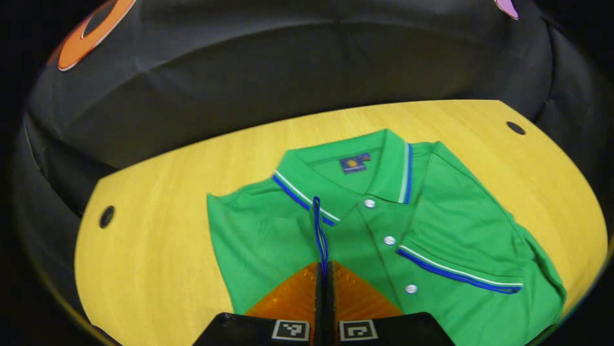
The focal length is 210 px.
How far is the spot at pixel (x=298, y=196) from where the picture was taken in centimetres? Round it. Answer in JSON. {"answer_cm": 21}
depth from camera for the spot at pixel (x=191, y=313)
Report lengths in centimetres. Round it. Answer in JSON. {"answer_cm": 12}
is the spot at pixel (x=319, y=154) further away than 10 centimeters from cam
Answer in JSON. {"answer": true}
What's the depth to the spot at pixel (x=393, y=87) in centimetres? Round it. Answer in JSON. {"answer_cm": 33}
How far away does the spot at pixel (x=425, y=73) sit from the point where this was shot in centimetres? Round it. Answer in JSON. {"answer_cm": 31}
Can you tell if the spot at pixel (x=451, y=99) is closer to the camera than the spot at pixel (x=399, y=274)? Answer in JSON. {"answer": false}
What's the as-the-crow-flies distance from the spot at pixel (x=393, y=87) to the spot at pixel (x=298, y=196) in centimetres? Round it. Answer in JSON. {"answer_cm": 30}
